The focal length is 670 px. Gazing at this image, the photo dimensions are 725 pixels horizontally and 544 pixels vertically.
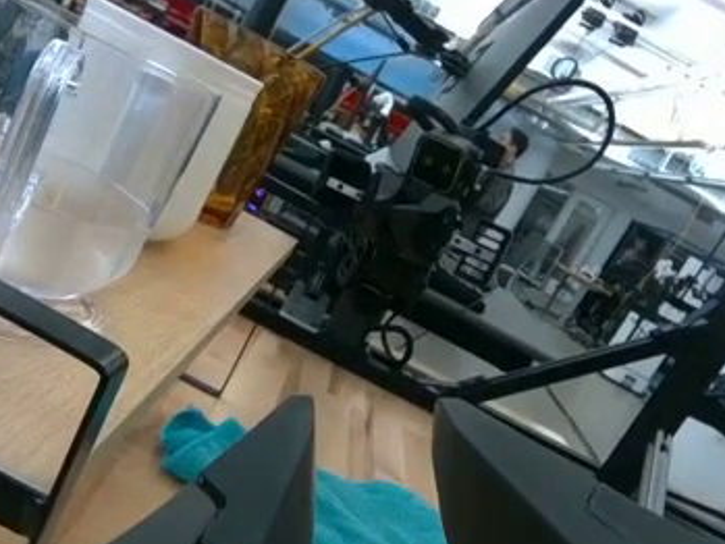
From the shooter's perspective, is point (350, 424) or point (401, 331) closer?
point (350, 424)

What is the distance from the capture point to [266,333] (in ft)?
2.486

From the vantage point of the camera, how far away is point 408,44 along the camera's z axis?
1.331 meters

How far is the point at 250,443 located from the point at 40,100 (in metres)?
0.108

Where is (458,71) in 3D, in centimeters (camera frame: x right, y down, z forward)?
(17.0, -36.1, 125.1)

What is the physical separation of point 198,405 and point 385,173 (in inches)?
12.81

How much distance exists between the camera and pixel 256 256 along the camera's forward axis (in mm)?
419

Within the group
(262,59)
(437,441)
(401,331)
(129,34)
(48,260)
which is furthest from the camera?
(401,331)

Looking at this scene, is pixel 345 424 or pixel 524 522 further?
pixel 345 424

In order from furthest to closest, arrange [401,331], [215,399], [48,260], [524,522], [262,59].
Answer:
1. [401,331]
2. [215,399]
3. [262,59]
4. [48,260]
5. [524,522]

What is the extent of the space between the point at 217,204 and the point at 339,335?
39.4 cm

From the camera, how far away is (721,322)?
757 mm

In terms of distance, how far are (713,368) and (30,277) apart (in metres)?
0.767

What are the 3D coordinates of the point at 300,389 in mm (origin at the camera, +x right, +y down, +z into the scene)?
(-63, 117, 663)

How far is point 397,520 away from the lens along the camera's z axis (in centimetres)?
49.1

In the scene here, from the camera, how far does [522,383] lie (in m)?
0.814

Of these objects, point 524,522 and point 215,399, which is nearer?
point 524,522

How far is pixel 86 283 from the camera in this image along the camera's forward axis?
0.629ft

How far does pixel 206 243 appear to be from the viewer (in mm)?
384

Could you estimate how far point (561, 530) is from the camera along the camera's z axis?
0.064 metres

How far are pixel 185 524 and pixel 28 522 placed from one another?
10.8 centimetres

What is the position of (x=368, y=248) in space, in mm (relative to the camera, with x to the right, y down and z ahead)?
(6, -26, 771)

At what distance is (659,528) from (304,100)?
40.5 centimetres
